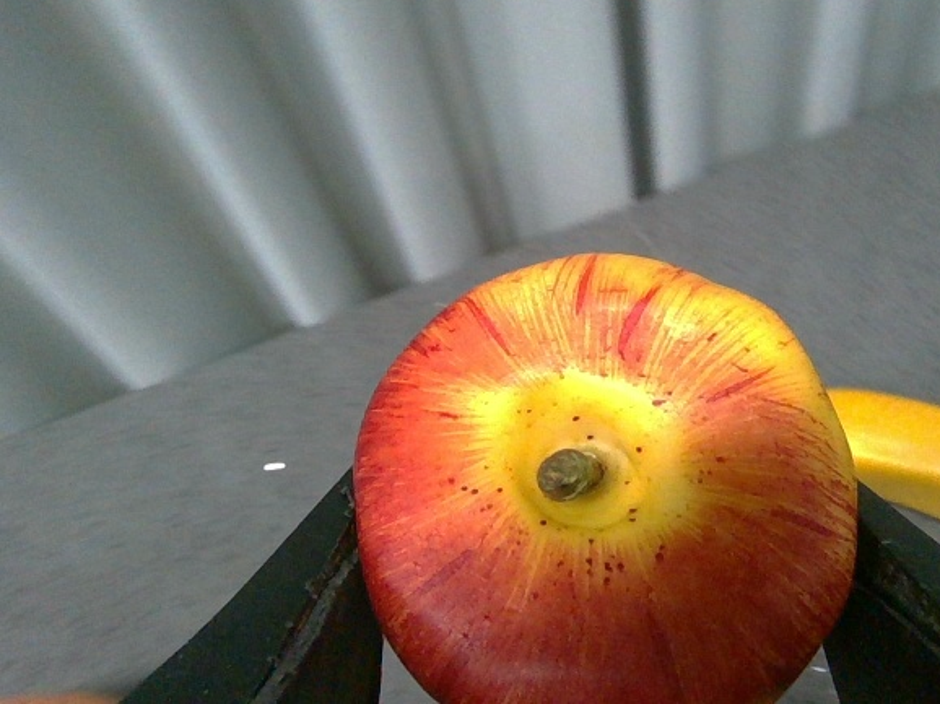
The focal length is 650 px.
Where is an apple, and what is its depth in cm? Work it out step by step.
Position in the image: (605, 483)
Opposite edges: (355, 478), (854, 478)
Size in the image = 854 - 355 = 499 px
Actual size ≈ 5.8 cm
Distance from the camera = focal length * actual size / size in the image = 650 * 5.8 / 499 = 7.6 cm
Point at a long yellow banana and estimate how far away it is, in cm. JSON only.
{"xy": [937, 460], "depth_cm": 23.6}
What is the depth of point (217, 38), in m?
0.312
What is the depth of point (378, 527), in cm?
7.4
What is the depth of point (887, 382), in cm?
30.3
